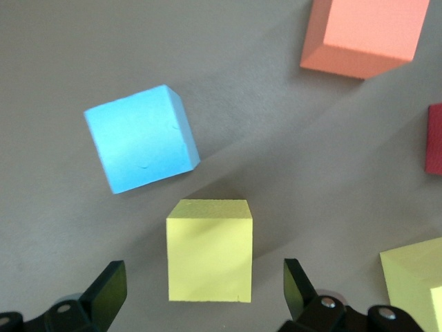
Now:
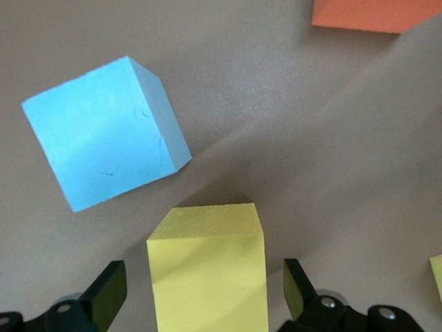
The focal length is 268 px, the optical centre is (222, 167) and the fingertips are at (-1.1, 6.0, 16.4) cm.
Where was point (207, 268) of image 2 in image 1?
[209, 242]
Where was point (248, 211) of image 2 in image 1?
[242, 205]
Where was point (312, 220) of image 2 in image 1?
[291, 217]
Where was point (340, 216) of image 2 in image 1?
[312, 215]
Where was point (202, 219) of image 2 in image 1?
[206, 208]
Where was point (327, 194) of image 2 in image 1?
[304, 197]
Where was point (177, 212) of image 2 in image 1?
[186, 202]
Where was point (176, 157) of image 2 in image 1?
[192, 159]
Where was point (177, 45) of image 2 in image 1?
[196, 73]
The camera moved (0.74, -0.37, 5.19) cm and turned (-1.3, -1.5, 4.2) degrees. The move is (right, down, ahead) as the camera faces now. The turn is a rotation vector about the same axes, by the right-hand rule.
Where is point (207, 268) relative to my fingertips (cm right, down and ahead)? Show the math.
Same point in image 1: (209, 242)
Lens distortion: small
Without the rotation = (209, 242) rotated by (1.3, 1.5, -4.2) degrees = (221, 236)
Shift in y = 236 - 268 = -32 px
Pixels from centre = 236 - 167 = 69 px
Depth = (focal length × move down - pixels from centre × move ahead) / shift = (268 × (-0.37) - 69 × 5.19) / (-32) = (-99.16 - 358.11) / (-32) = -457.27 / (-32) = 14.3 cm
Right of the camera = (x - centre x) × depth / focal length = (207 - 222) × 14.3 / 268 = -0.8 cm
Down from the camera = (y - centre y) × depth / focal length = (268 - 167) × 14.3 / 268 = 5.4 cm
Offset = (right, down, depth) - fingertips = (-0.8, 5.4, 14.3) - (-1.1, 6.0, 16.4) = (0.3, -0.6, -2.1) cm
Is that point where the fingertips would close? yes
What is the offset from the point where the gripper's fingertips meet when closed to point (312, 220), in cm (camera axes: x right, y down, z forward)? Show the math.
Same point in image 1: (291, 217)
Lens distortion: small, but the point shifts too little to triangulate reliably
Depth ≈ 19.4 cm
Right of the camera = (x - centre x) × depth / focal length = (312 - 222) × 19.4 / 268 = 6.5 cm
Down from the camera = (y - centre y) × depth / focal length = (220 - 167) × 19.4 / 268 = 3.8 cm
Offset = (right, down, depth) - fingertips = (6.5, 3.8, 19.4) - (-1.1, 6.0, 16.4) = (7.6, -2.2, 3.0) cm
Is that point where the fingertips would close? no
